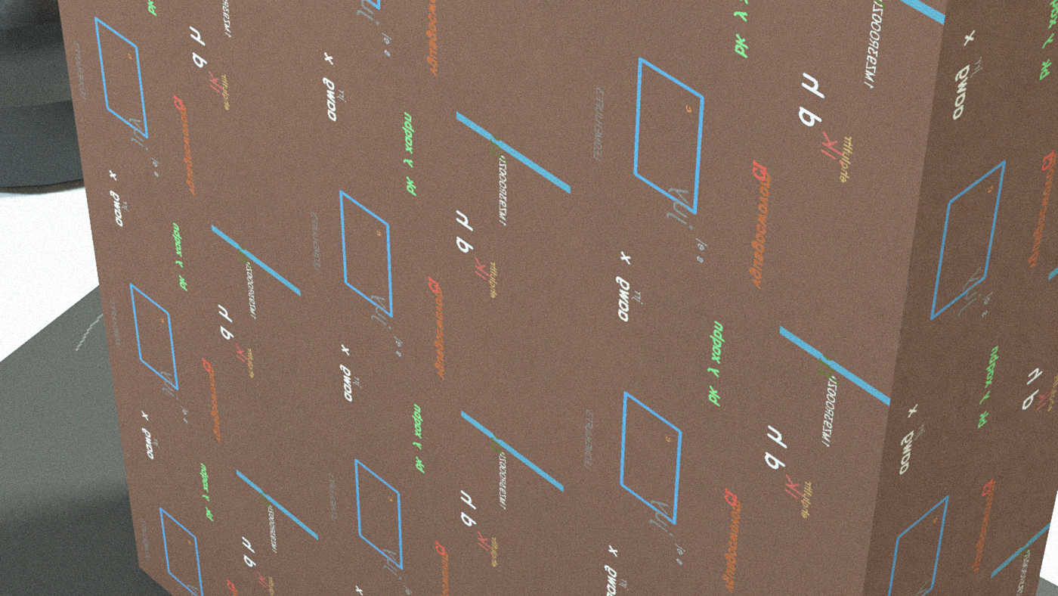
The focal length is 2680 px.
The camera is separated from the spot at (950, 13) by 0.33 meters.
Relative to the camera, the spot at (703, 144) sits at a depth of 0.38 meters.
Comparing how far the spot at (187, 562) and the spot at (965, 265) are from the camera, the nearer is the spot at (965, 265).
The distance from the camera to the spot at (366, 311) is 0.48 meters.
The spot at (561, 571) sits 0.47 meters from the camera.
The estimated depth of the spot at (708, 582) from the camera is 0.44 meters.
